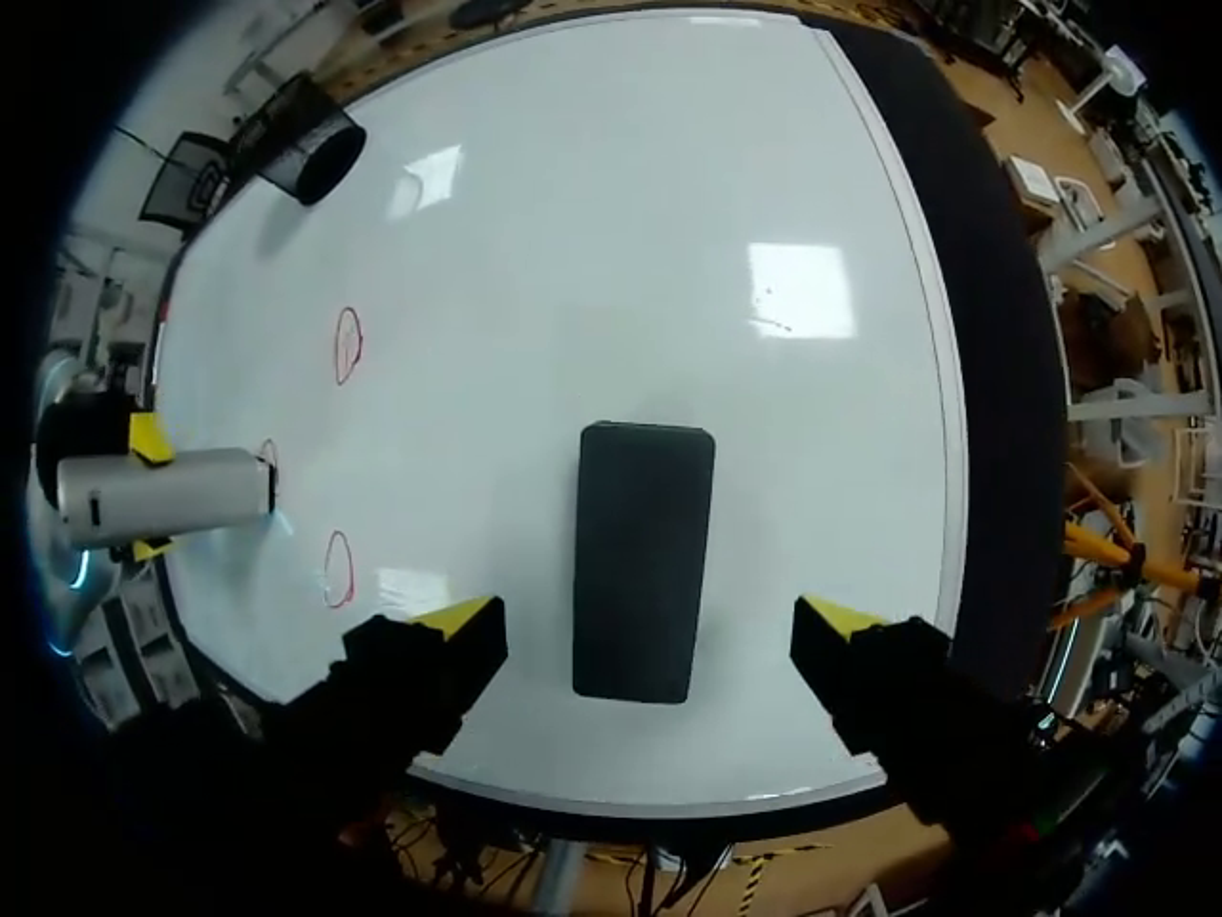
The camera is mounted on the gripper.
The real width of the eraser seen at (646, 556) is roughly 4.5 cm.
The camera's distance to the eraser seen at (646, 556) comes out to 13.6 cm.
